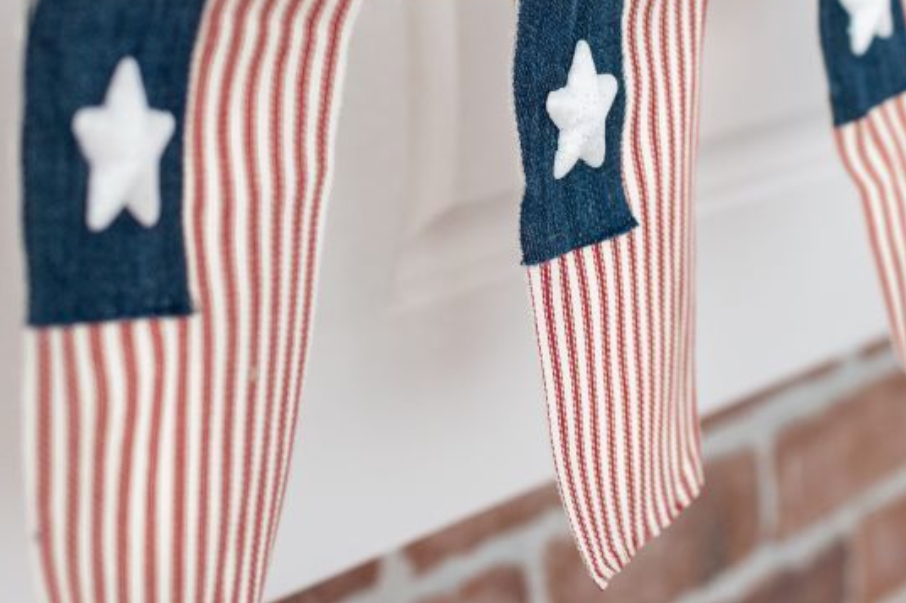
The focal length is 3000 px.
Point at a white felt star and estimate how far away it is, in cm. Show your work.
Position in the image: (124, 151)
Edges: (103, 230), (125, 58)
Span in the image = sqrt((125 - 103)^2 + (230 - 58)^2) = 173 px
Physical span ≈ 4.4 cm
Depth = focal length * physical span / span in the image = 3000 * 4.4 / 173 = 76.3 cm
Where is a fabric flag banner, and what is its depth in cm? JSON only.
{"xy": [171, 303], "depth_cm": 76.9}
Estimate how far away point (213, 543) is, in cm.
79.1
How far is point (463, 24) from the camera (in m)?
0.99
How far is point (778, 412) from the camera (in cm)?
138.5
